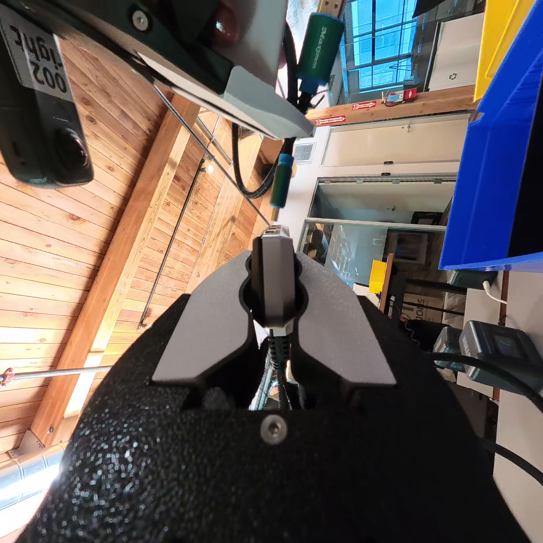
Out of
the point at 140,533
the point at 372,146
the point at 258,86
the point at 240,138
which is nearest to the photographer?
the point at 140,533

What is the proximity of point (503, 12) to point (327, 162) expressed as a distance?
4.88 meters

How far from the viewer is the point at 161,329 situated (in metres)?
0.08

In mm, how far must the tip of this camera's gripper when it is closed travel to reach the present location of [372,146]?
5367

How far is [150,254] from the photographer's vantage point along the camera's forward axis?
2.79 m

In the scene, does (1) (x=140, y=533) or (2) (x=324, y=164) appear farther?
(2) (x=324, y=164)

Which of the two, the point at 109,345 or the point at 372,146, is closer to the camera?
the point at 109,345

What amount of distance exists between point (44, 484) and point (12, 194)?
2041 mm

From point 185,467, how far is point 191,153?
11.889 ft

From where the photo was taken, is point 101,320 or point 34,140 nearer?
point 34,140

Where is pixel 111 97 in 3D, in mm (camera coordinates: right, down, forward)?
(-1523, -1655, 2169)

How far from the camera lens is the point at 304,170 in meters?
4.90

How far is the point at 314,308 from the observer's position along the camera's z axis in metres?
0.09

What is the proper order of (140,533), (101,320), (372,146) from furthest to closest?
(372,146) → (101,320) → (140,533)

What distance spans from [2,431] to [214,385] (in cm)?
310.9

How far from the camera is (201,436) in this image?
48 millimetres

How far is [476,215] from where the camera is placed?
314 mm

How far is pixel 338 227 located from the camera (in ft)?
14.04

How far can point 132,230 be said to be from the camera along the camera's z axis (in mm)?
2283

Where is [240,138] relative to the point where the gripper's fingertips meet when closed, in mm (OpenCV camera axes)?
(-531, -2276, 3761)

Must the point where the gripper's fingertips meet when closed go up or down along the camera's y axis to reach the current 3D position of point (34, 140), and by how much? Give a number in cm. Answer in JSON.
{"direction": "up", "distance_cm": 6.1}

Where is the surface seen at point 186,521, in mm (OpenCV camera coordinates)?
(-14, 42, 38)

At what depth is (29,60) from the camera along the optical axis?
115mm

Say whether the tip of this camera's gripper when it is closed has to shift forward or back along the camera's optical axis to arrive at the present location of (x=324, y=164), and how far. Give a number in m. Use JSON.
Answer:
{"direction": "forward", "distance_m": 4.623}

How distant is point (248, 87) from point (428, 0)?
212.5cm

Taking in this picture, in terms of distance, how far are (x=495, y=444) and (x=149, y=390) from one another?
15.91 inches

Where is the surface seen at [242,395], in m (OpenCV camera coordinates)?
(-0.011, 0.046, 0.084)
